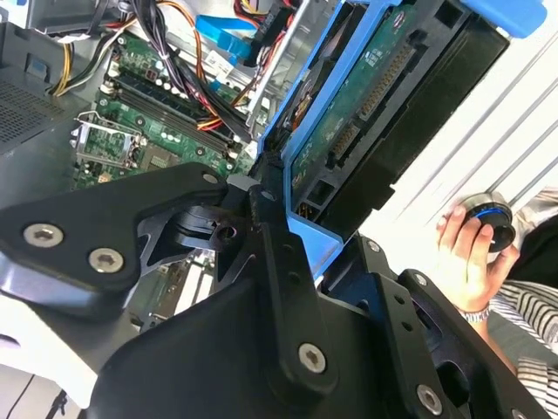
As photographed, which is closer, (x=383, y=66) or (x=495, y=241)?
(x=383, y=66)

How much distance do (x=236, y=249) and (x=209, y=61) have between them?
26.4 centimetres

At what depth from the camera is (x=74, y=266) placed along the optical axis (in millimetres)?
61

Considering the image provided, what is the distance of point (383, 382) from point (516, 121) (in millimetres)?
442

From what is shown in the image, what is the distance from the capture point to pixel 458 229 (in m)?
0.441

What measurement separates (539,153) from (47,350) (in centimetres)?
52.0

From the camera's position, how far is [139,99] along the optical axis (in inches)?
14.25

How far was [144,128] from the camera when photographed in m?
0.399

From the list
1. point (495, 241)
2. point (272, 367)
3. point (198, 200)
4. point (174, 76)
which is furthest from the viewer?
point (495, 241)

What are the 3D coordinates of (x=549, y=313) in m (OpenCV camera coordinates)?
(0.510, 0.198, 0.640)

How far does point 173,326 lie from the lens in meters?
0.064

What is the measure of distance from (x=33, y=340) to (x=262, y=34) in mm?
172

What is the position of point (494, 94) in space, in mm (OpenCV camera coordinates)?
(246, -128, 387)

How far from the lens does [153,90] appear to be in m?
0.362

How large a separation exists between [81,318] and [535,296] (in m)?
0.838

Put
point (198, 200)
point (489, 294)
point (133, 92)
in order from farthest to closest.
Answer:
point (489, 294)
point (133, 92)
point (198, 200)

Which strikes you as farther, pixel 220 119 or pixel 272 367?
pixel 220 119

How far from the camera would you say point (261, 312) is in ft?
0.239

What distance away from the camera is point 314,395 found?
5.7 centimetres

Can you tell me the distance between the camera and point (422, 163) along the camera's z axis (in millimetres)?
432

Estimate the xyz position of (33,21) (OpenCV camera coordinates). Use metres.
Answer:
(-0.157, -0.120, 0.221)

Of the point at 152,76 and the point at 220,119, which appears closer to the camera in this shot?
the point at 220,119

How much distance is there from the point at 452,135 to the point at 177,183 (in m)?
0.402
